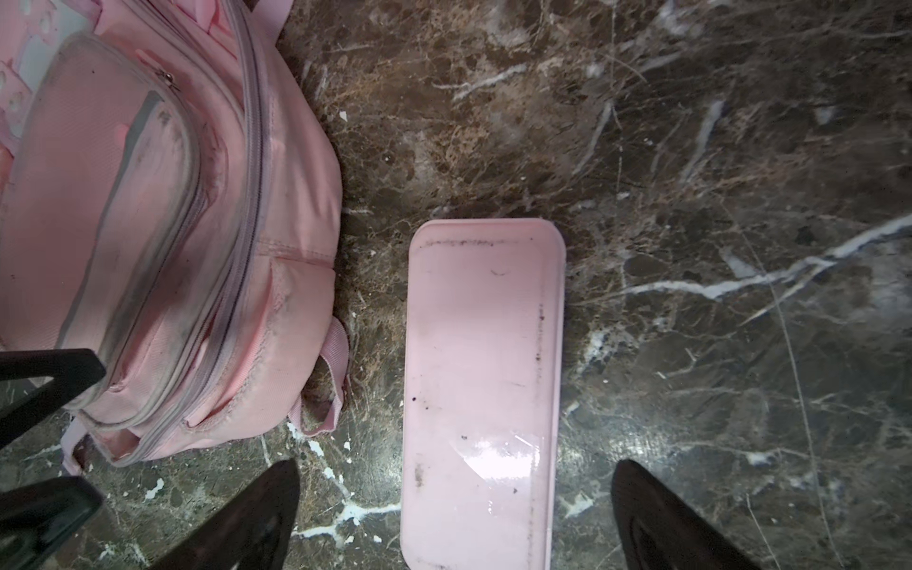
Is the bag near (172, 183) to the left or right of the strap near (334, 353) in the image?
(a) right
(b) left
b

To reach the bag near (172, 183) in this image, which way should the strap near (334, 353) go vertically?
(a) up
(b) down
a

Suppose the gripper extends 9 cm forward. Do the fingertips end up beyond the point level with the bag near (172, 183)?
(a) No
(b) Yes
a

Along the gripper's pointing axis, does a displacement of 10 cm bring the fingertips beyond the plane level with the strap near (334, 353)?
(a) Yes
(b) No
b

